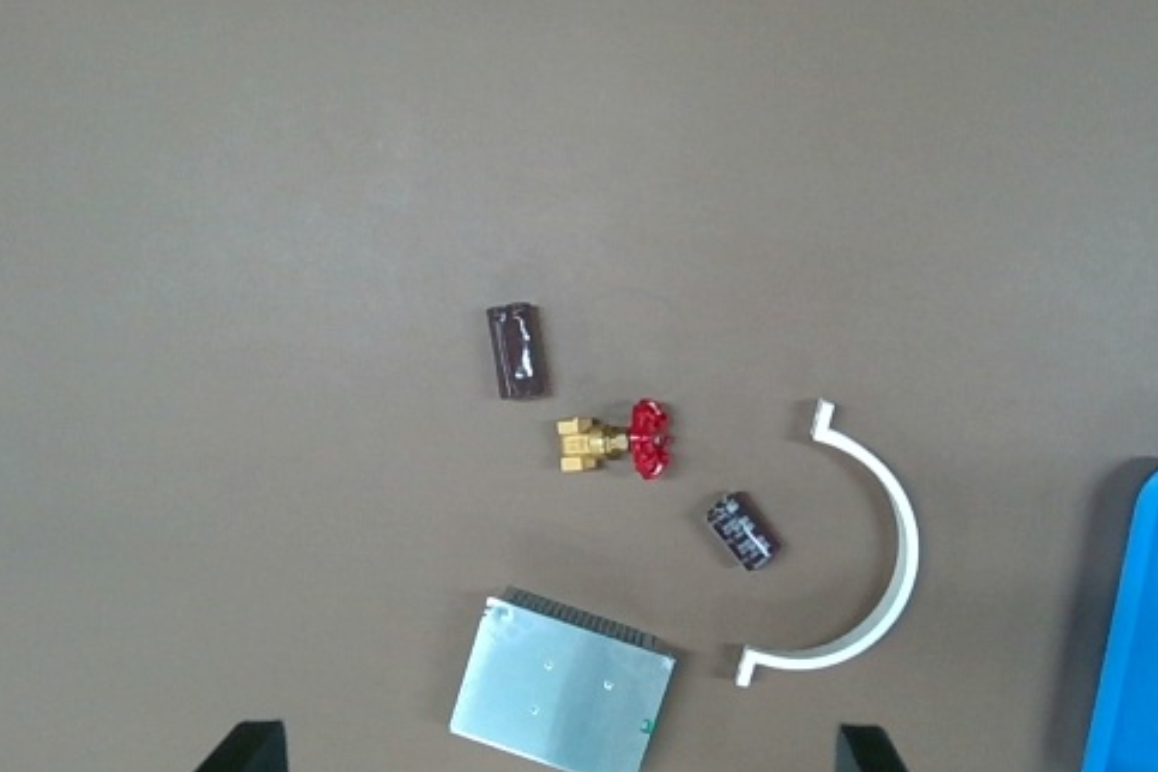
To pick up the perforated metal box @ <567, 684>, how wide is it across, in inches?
Approximately 5.1 in.
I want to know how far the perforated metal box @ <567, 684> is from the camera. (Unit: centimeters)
Approximately 61.4 cm.
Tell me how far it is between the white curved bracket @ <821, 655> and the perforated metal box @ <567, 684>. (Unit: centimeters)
Approximately 17.0 cm.
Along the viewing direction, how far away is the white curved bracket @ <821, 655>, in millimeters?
Approximately 617 mm.
